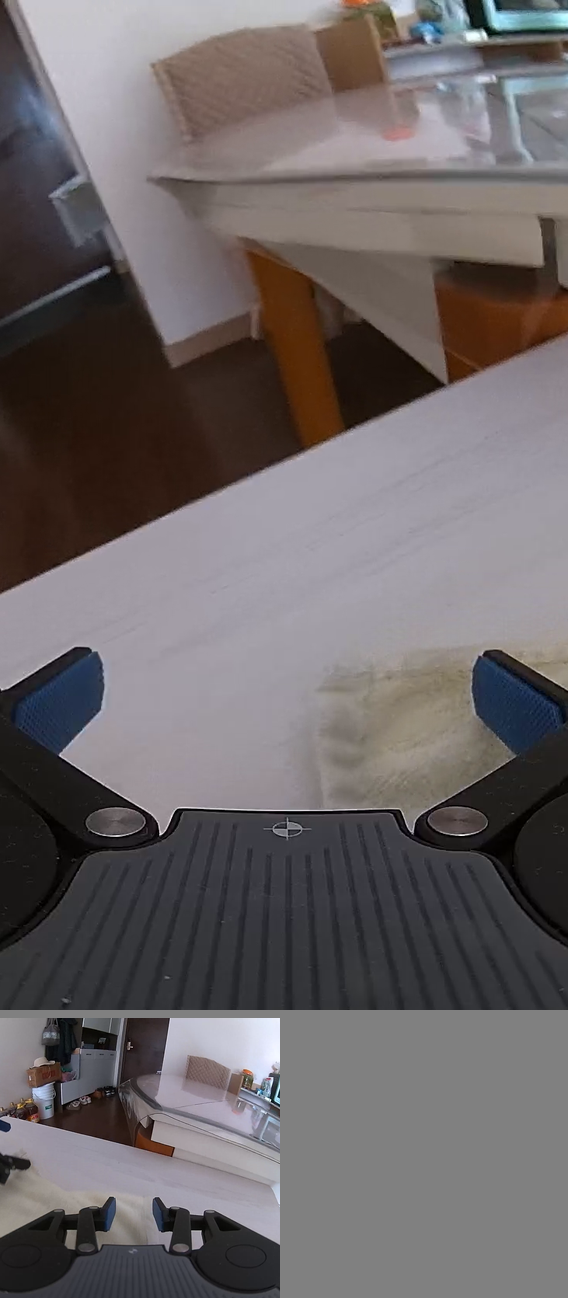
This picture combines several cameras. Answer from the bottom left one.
- Checking: how far is the surface at (31, 1068) from the white bucket at (43, 1102)?
- Close to 49.0 centimetres.
- Tell me the distance from the viewpoint to the white bucket at (43, 1102).
- Depth: 165.8 centimetres.
- Depth to the towel at (25, 1201), please.
- 16.9 centimetres.
- Who is nearer to the camera, the surface at (31, 1068) or the surface at (119, 1259)?
- The closer one is the surface at (119, 1259).
- Is the surface at (163, 1125) in excess of 10 centimetres from the lens?
- Yes
